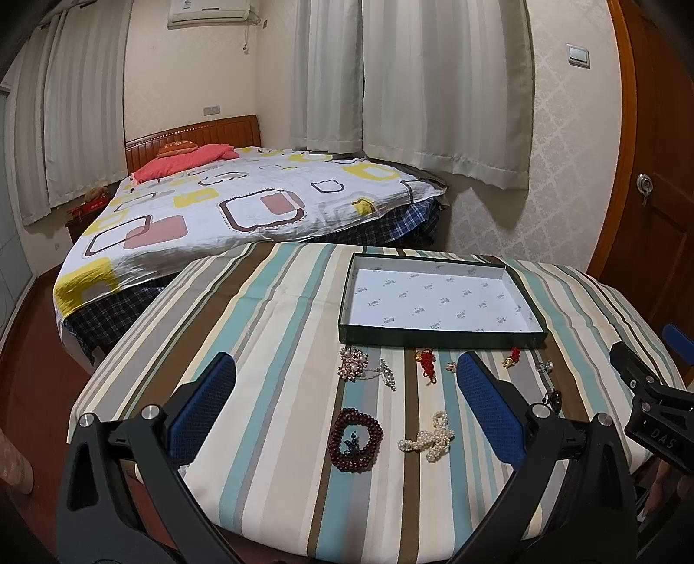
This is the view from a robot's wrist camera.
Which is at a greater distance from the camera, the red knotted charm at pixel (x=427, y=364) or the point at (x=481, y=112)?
point at (x=481, y=112)

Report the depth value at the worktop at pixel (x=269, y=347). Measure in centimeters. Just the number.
36

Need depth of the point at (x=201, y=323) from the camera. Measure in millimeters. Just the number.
396

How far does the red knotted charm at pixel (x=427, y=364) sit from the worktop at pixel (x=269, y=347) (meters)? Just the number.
0.22

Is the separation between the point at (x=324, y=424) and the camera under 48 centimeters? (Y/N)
Y

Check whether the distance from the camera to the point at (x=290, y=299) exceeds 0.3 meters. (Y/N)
Y

